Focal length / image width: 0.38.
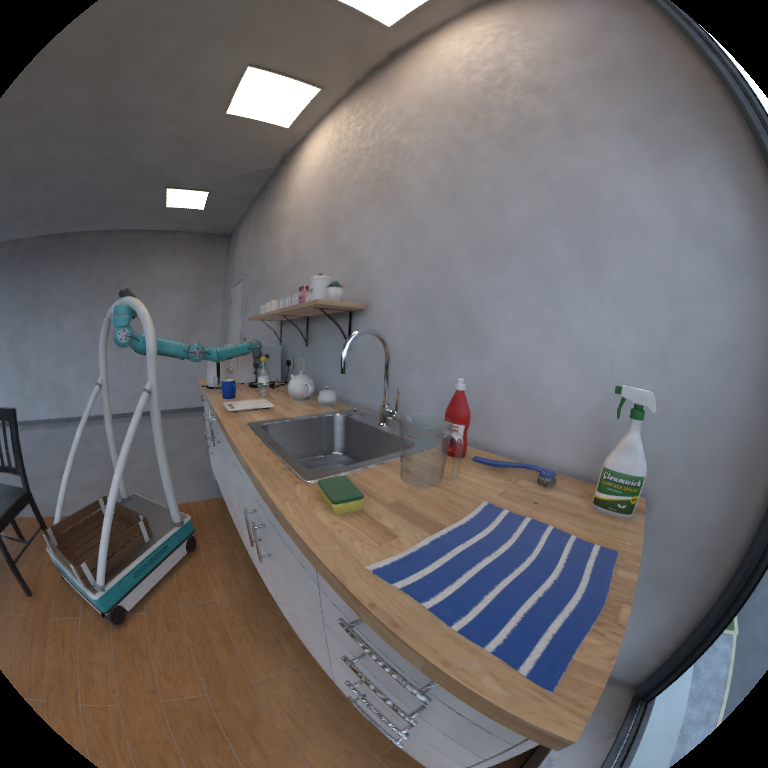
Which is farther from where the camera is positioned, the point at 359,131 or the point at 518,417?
the point at 359,131

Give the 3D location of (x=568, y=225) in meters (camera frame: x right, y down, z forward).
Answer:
(0.490, -0.421, 0.576)

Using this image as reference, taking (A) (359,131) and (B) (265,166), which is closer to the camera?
(A) (359,131)

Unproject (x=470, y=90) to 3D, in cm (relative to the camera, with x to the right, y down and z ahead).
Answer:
(34.4, -116.7, 68.1)

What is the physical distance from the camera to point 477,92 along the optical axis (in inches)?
26.09

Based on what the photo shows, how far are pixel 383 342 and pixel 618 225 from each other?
84.1cm

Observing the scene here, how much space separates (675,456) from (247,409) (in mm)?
1467

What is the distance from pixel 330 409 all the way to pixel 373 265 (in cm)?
67.7

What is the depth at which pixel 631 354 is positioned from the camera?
0.500m

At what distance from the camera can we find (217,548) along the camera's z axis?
1.345 metres

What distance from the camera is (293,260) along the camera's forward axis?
1886mm

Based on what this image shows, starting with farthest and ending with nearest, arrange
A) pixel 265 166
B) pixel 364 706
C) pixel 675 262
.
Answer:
pixel 265 166
pixel 364 706
pixel 675 262

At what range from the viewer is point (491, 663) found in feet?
0.612

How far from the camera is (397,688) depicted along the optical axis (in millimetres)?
313

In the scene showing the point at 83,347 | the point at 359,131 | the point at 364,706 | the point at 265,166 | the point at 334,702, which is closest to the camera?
the point at 364,706

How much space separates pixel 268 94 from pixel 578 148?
2119 mm

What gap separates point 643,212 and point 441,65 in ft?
3.901

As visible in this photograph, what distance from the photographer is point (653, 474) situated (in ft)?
1.481

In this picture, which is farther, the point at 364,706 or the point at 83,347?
the point at 83,347

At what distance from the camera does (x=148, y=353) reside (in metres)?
1.024

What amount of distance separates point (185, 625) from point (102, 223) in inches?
202.59

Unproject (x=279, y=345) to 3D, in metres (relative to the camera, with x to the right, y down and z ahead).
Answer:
(-0.752, -0.277, 1.971)

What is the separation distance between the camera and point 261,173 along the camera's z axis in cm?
237.0
